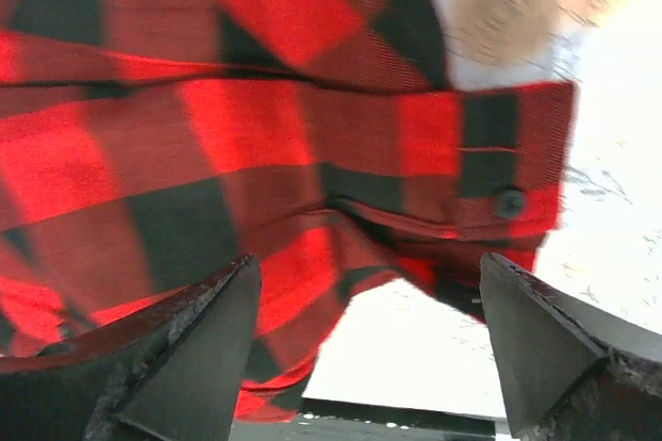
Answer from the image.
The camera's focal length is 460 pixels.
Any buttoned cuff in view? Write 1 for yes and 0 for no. 1
